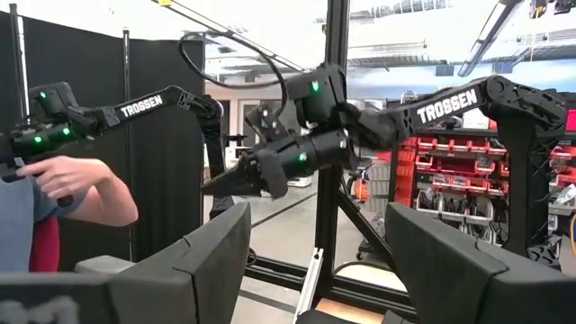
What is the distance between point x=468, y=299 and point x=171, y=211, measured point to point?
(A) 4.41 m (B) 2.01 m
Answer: (B) 2.01 m
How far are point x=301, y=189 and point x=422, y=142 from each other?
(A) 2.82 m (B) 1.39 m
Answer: (A) 2.82 m
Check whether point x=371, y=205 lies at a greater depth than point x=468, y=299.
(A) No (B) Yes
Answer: (B) Yes
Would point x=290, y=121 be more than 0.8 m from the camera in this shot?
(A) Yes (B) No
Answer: (B) No
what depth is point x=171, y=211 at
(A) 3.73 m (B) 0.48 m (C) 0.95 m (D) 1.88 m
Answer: (D) 1.88 m
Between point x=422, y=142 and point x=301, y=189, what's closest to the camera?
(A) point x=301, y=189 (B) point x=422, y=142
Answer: (B) point x=422, y=142
